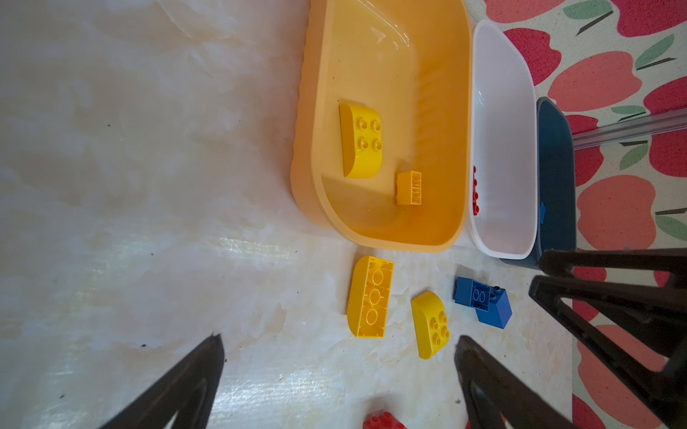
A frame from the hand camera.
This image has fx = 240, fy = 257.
Regarding the picture, is the studs-up yellow brick located at (361, 126) down or up from the yellow tub located at (387, 57)? Down.
Is the studs-up yellow brick located at (361, 126) too wide for a parallel gripper with a 5.8 centimeters stroke? True or false? False.
